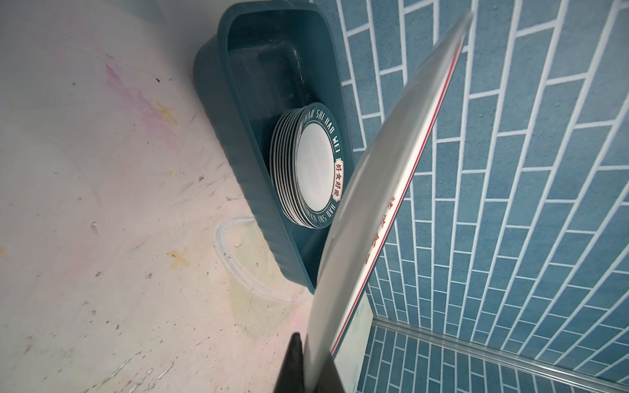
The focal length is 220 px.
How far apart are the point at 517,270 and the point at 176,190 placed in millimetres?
691

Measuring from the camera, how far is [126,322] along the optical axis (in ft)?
0.633

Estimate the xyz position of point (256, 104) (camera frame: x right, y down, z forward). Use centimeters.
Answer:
(-6.9, -14.3, 30.5)

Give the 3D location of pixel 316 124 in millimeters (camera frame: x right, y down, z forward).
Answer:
(15, -126, 330)

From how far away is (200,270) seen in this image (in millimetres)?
250

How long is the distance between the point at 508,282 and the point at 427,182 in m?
0.336

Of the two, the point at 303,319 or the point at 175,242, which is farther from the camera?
the point at 303,319

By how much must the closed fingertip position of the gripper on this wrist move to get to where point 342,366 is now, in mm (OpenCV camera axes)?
(110, 368, 558)

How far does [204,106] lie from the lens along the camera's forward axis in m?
0.236

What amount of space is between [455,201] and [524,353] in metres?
0.650

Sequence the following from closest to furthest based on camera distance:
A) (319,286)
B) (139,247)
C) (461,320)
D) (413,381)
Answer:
(319,286) → (139,247) → (461,320) → (413,381)

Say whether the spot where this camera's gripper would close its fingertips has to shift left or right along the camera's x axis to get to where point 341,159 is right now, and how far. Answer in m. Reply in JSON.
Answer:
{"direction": "right", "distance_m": 0.068}

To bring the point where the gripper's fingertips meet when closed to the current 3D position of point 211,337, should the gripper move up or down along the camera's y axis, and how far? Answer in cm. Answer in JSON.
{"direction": "down", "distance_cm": 8.8}

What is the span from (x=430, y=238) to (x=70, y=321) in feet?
2.047

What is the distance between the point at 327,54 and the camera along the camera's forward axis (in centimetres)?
34.4

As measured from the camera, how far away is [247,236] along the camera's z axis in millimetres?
307

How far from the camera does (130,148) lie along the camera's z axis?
188 mm

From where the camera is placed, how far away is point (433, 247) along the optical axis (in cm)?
56.5

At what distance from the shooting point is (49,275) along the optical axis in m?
0.153

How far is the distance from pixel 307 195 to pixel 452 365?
0.883 m

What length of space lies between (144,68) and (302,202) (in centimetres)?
20.8

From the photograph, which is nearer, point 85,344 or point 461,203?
point 85,344

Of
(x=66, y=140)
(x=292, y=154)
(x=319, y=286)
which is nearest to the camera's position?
(x=319, y=286)

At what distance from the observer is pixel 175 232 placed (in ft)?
0.734

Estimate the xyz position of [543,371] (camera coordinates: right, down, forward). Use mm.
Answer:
(759, 463, 698)

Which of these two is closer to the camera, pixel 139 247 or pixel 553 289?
pixel 139 247

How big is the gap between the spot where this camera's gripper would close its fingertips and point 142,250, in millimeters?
183
